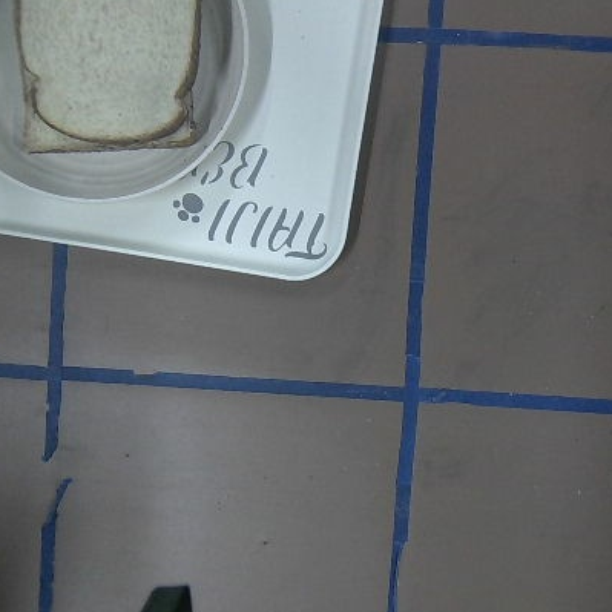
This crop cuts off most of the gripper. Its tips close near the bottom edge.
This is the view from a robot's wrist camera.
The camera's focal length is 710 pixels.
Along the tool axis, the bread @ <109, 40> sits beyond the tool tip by thirty centimetres.
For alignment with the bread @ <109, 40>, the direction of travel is left.
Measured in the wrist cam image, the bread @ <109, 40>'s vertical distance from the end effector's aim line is twenty-one centimetres up.
